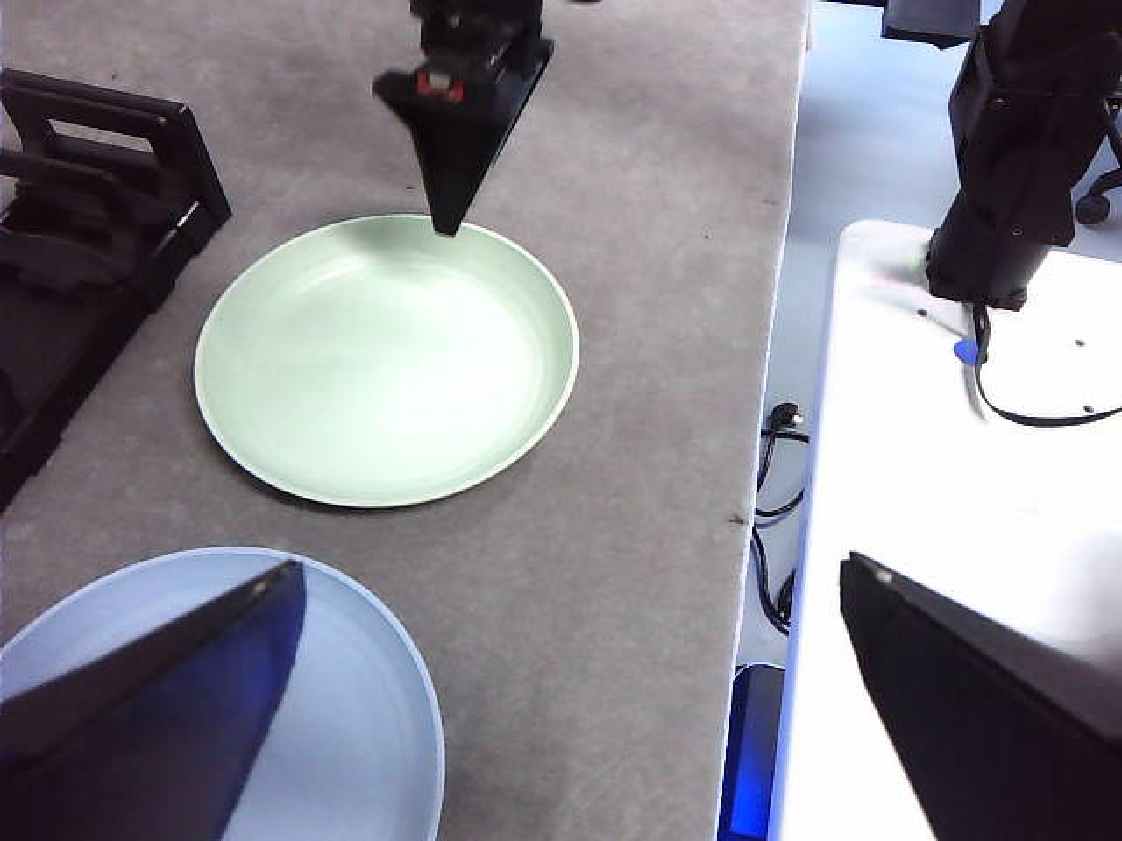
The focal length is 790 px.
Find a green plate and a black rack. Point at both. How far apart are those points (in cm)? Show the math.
Green plate: at (383, 363), depth ~ 44.7 cm
Black rack: at (107, 218), depth ~ 45.4 cm
Difference in the image plane ~ 17.8 cm
Depth difference = 45.4 - 44.7 = 0.7 cm
Total distance = sqrt(difference in the image plane**2 + depth difference**2) = sqrt(17.8**2 + 0.7**2) = 17.8 cm
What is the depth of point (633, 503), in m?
0.41
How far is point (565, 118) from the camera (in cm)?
58.2
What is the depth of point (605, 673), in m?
0.36
